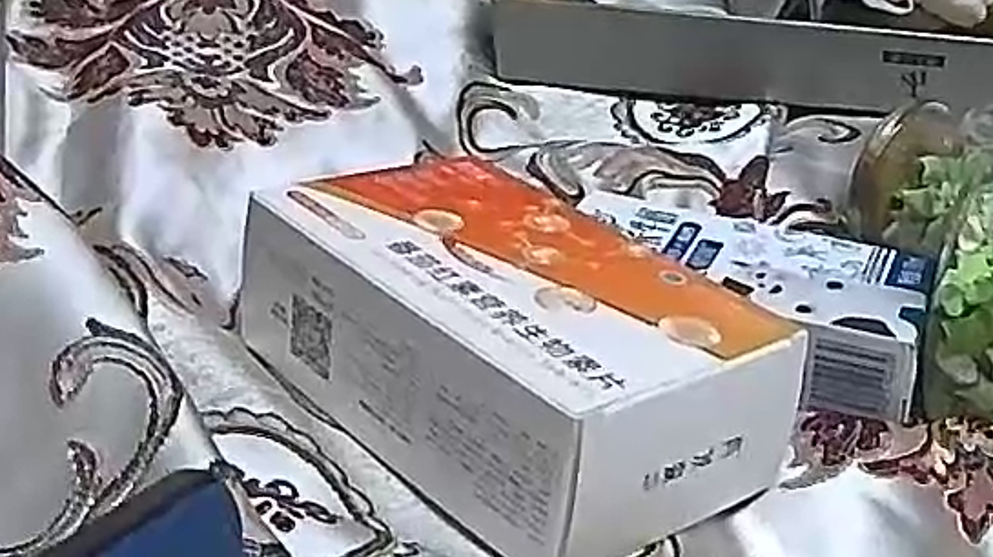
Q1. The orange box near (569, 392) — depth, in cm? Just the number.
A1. 27.0

